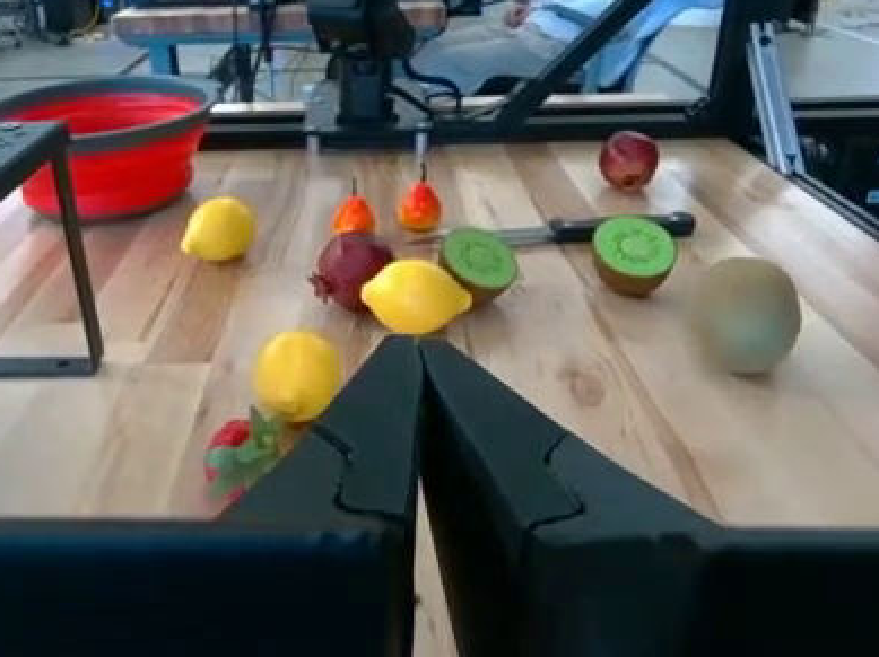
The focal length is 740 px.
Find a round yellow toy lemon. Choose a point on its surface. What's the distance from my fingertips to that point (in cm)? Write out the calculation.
Where the fingertips would meet: pixel (420, 386), depth ≈ 11.0 cm
Round yellow toy lemon: pixel (416, 296), depth ≈ 41.1 cm
Forward = object depth − fingertip depth = 41.1 − 11.0 = 30.1 cm
Right of the fingertips ≈ 2.6 cm
Down from the fingertips ≈ 0.3 cm
Distance = √(forward² + right² + down²) = √(30.1² + 2.6² + 0.3²) = 30.2 cm
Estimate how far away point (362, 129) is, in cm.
72.5
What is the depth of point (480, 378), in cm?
9.0
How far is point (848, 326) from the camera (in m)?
0.42
